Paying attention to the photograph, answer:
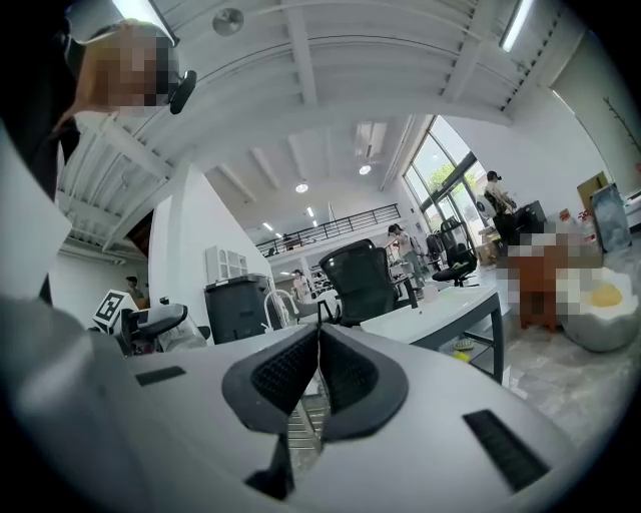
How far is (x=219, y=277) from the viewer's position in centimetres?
225.4

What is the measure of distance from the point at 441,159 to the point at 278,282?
7337 millimetres

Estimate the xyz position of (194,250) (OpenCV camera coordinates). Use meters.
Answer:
(-2.075, -0.041, 2.086)

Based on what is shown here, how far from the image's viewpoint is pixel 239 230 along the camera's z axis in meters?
3.846

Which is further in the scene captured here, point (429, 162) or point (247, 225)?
point (247, 225)

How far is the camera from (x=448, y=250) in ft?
6.020

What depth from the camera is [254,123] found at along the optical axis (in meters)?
1.197

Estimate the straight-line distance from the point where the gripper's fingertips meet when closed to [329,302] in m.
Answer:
1.616

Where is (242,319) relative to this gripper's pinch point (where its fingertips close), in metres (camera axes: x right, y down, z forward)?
(-0.654, 0.507, 1.045)

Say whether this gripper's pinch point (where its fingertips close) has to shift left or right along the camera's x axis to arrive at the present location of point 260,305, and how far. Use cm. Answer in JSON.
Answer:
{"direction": "left", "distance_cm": 52.0}

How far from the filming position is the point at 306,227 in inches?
261.95

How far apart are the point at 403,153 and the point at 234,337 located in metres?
6.780

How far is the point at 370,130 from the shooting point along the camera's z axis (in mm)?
4028

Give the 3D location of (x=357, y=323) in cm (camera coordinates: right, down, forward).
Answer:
(26.7, 50.8, 103.2)

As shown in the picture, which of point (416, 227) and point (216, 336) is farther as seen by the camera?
point (416, 227)

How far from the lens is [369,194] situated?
21.456ft

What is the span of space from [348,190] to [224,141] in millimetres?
5931

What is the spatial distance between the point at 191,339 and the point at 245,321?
3.889 ft

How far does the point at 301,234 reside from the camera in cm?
665.0

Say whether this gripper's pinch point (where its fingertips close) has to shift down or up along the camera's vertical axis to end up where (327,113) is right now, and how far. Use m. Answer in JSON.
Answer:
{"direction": "up", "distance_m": 1.456}

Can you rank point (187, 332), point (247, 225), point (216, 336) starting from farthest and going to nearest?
point (247, 225) > point (216, 336) > point (187, 332)

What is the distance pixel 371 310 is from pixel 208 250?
2.759 m

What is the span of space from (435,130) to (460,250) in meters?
4.158

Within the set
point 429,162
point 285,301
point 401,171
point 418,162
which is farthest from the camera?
point 401,171

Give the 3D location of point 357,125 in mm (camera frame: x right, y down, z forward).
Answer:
(1198, -4182, 4023)

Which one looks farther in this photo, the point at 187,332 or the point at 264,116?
the point at 264,116

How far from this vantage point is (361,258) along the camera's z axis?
0.970 meters
